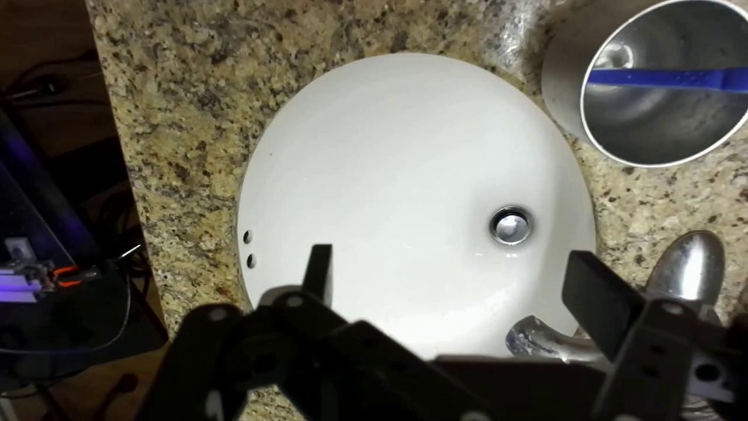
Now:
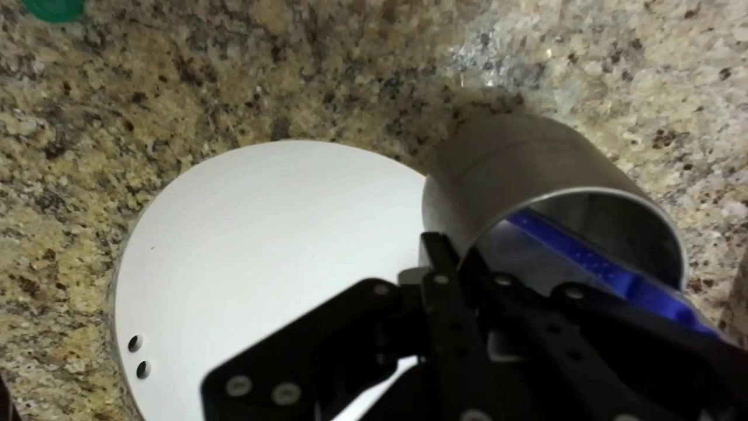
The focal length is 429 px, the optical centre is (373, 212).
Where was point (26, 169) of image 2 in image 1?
[194, 72]
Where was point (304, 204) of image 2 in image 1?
[409, 110]
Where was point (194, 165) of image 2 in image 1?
[325, 72]
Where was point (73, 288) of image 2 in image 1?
[215, 175]
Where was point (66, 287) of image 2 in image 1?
[210, 175]
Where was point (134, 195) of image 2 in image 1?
[275, 96]
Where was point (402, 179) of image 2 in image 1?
[495, 90]
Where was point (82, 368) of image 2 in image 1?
[212, 246]
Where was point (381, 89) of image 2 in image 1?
[487, 7]
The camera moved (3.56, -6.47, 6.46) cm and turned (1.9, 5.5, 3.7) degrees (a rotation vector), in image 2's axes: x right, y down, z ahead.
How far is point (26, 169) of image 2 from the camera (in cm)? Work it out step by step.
Match in image 1: (194, 72)
Lens distortion: small
With the camera's turn undone = (194, 72) rotated by (-1.9, -5.5, -3.7) degrees = (137, 95)
Disparity in x = 137 - 26 = 111 px
Pixels from centre = 137 - 373 = -236 px
Depth = (focal length * move right - pixels from centre * move ahead) / disparity = (429 * 3.56 - (-236) * 6.46) / 111 = (1527.24 - (-1524.56)) / 111 = 3051.8 / 111 = 27.5 cm
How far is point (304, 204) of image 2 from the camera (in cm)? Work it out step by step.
Match in image 1: (409, 110)
Lens distortion: small
With the camera's turn undone = (409, 110) rotated by (-1.9, -5.5, -3.7) degrees = (362, 124)
Disparity in y = 124 - 204 = -80 px
Pixels from centre = 124 - 212 = -88 px
Depth = (focal length * move down - pixels from centre * move ahead) / disparity = (429 * (-6.47) - (-88) * 6.46) / (-80) = (-2775.63 - (-568.48)) / (-80) = -2207.15 / (-80) = 27.6 cm
